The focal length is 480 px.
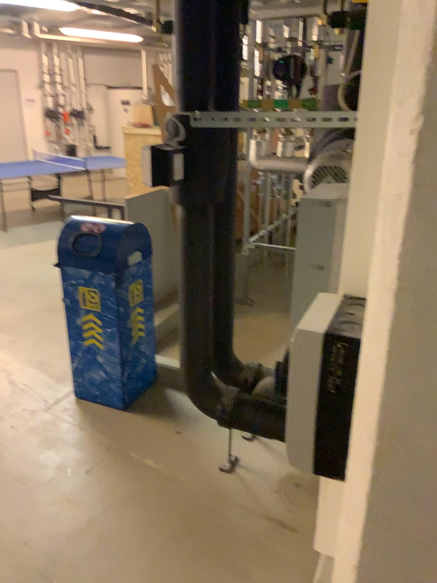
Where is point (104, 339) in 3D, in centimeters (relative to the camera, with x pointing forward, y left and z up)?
(269, 63, -30)

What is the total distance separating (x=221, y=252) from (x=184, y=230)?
14.2 inches

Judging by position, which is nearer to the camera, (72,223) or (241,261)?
(72,223)

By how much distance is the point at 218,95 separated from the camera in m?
2.07

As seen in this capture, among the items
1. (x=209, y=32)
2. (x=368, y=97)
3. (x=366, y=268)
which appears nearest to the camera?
(x=368, y=97)

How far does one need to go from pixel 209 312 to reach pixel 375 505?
1.74 meters

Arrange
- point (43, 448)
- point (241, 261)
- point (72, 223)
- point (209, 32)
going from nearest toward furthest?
1. point (209, 32)
2. point (43, 448)
3. point (72, 223)
4. point (241, 261)

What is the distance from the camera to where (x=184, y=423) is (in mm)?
2703

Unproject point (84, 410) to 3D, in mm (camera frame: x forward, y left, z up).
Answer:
(2805, 774, -724)

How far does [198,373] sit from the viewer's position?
2.29 m

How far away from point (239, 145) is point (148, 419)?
2.09 m

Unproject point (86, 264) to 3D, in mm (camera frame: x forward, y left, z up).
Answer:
(2570, 697, 111)

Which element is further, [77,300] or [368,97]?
[77,300]

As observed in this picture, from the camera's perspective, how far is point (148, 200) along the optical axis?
420cm

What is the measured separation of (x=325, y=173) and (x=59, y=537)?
177 centimetres

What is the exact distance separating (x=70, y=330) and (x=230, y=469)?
3.89 ft

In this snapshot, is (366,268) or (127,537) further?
(127,537)

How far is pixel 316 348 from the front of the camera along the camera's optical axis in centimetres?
70

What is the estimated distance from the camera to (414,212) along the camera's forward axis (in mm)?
518

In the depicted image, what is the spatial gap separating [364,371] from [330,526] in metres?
0.44

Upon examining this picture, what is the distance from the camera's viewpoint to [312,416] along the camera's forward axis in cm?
73

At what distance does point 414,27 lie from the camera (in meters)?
0.48

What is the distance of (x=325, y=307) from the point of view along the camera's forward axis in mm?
745
